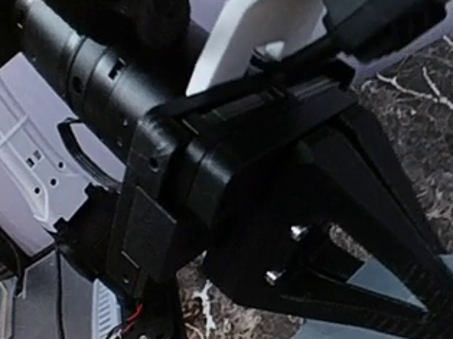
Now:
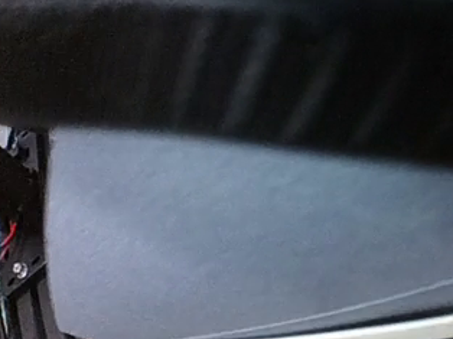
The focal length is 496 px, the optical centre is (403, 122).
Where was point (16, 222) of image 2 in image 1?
[142, 305]
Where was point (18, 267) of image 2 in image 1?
out of view
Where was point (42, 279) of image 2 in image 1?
out of view
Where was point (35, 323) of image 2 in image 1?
out of view
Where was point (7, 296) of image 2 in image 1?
out of view
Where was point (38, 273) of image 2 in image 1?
out of view
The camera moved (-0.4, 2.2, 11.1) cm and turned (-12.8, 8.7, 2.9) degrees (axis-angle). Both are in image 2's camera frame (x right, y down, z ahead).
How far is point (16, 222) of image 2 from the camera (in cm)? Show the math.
In image 1: (142, 305)
Lens distortion: too large to triangulate
Depth: about 34.7 cm
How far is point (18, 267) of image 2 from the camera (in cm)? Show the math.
In image 1: out of view, so can't triangulate
Depth: about 31.9 cm
